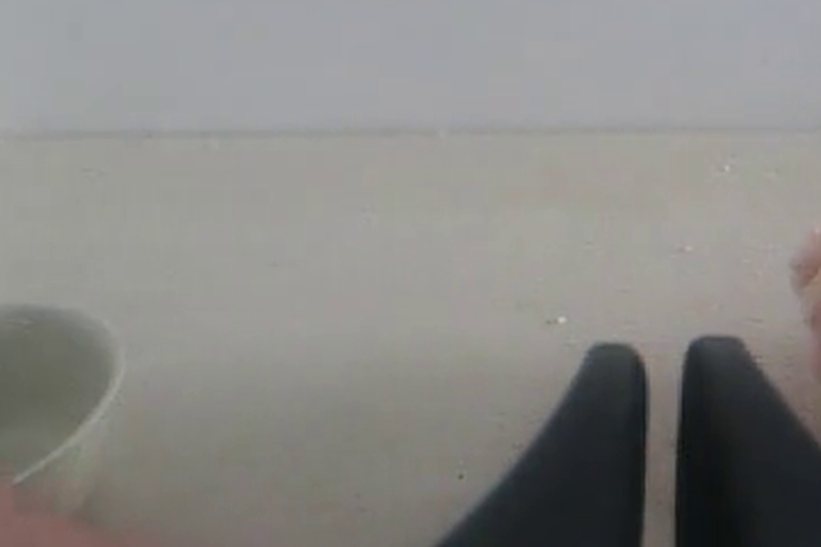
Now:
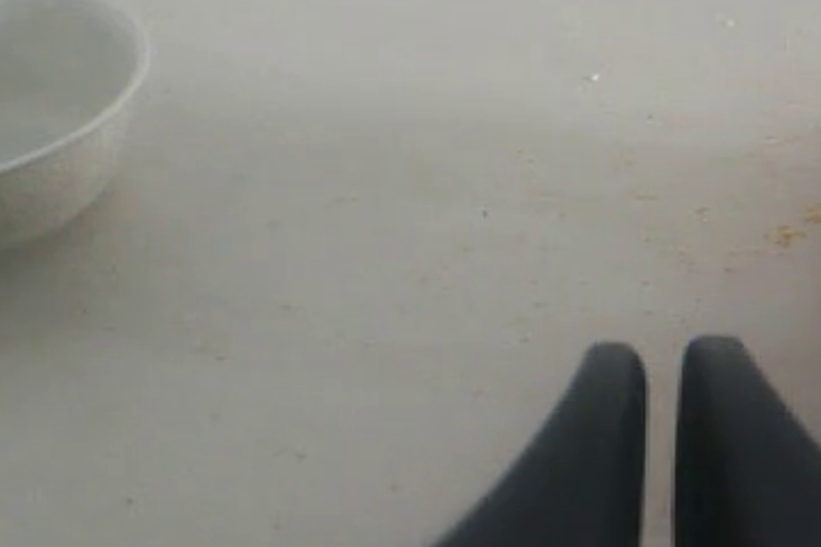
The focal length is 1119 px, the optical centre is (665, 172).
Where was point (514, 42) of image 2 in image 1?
[481, 294]
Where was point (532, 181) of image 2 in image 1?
[505, 436]
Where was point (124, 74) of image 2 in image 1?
[99, 384]
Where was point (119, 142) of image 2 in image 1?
[96, 454]
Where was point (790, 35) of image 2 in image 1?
[746, 254]
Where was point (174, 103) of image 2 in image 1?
[151, 401]
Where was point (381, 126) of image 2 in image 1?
[355, 398]
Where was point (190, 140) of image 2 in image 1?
[167, 437]
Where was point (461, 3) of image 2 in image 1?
[429, 262]
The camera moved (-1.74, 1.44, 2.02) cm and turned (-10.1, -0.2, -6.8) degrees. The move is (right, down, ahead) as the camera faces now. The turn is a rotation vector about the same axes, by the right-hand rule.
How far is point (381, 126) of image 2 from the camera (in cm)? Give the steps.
Match in image 1: (355, 398)
Lens distortion: small
With the camera's turn undone = (355, 398) rotated by (10.1, 0.2, 6.8) degrees = (352, 161)
Shift in y = 161 - 126 = 35 px
Pixels from centre = 161 - 172 = -11 px
Depth = (focal length · move down - pixels from centre · move ahead) / shift = (1119 · 1.44 - (-11) · 2.02) / 35 = (1611.36 - (-22.22)) / 35 = 1633.58 / 35 = 46.7 cm
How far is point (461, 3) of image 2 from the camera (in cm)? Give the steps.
Match in image 1: (429, 262)
Lens distortion: small
With the camera's turn undone = (429, 262) rotated by (10.1, 0.2, 6.8) degrees = (435, 36)
Shift in y = 36 - 3 = 33 px
Pixels from centre = 36 - 172 = -136 px
Depth = (focal length · move down - pixels from centre · move ahead) / shift = (1119 · 1.44 - (-136) · 2.02) / 33 = (1611.36 - (-274.72)) / 33 = 1886.08 / 33 = 57.2 cm
